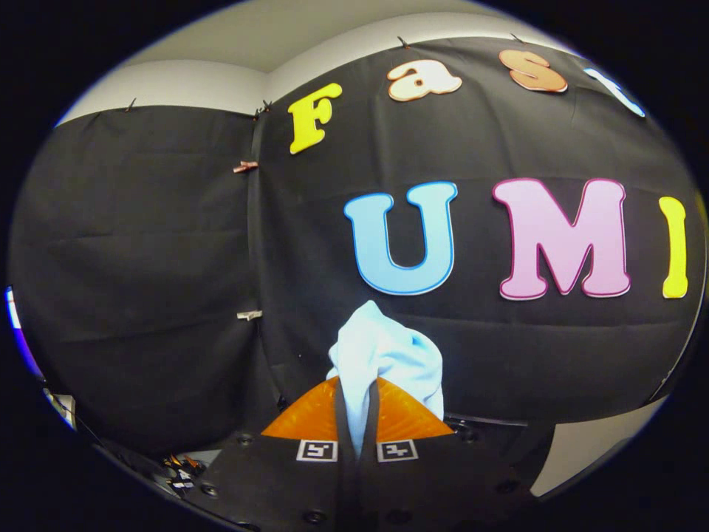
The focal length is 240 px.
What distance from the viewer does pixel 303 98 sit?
0.780 meters

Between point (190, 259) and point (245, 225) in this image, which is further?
point (245, 225)

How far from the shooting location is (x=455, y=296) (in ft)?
1.780

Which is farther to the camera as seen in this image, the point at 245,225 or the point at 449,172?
the point at 245,225

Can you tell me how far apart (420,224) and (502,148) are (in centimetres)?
31.4

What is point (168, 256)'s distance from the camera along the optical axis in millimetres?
669

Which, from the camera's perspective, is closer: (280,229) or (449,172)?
(449,172)

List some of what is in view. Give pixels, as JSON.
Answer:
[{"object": "white wall", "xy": [193, 81]}]

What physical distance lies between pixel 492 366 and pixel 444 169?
577 millimetres

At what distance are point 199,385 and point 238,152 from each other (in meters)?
1.144

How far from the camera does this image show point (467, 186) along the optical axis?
0.497 metres

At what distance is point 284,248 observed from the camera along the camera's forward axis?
0.874m

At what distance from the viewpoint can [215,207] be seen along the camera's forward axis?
2.711 feet

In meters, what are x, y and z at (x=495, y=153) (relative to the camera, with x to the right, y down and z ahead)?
(0.329, -0.312, 0.443)

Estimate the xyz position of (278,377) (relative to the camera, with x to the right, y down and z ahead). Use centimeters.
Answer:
(-34.1, 56.4, 92.9)

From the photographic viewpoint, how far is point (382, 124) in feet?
1.973

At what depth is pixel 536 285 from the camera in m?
0.425

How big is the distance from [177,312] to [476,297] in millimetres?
936
